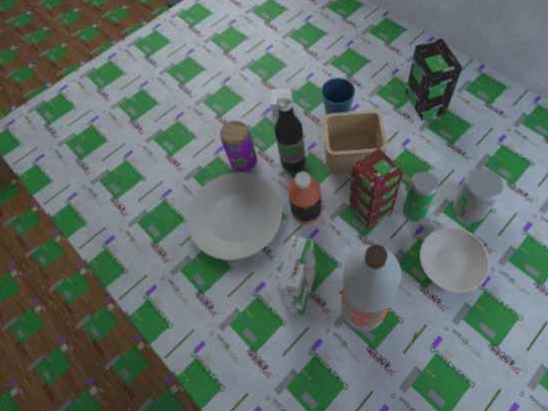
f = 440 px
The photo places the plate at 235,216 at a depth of 100.4 centimetres.
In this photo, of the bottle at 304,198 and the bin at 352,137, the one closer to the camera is the bottle.
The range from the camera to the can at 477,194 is 84.3 centimetres.
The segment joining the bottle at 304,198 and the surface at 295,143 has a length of 13.3 centimetres.
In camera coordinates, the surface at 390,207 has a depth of 92.6 centimetres.
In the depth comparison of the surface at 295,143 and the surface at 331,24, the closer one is the surface at 295,143.
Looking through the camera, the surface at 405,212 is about 93.8 centimetres away.
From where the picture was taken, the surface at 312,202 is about 89.2 centimetres away.
